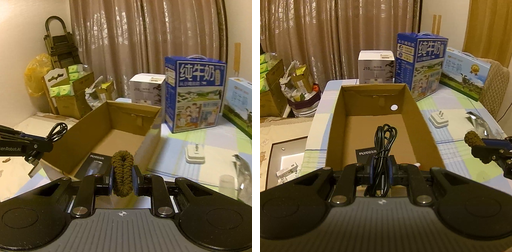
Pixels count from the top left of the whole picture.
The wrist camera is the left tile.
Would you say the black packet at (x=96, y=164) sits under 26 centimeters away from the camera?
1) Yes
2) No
2
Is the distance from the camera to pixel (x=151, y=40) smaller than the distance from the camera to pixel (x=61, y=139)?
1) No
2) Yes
1
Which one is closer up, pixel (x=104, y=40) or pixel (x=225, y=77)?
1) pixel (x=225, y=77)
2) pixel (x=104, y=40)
1
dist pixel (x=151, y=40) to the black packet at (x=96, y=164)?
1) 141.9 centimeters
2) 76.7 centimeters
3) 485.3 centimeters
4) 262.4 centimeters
1
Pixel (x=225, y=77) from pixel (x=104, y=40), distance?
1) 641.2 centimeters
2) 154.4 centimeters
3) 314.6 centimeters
2
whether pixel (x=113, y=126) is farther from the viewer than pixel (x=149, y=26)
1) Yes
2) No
2
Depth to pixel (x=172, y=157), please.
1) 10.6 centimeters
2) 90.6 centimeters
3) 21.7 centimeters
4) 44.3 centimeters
4
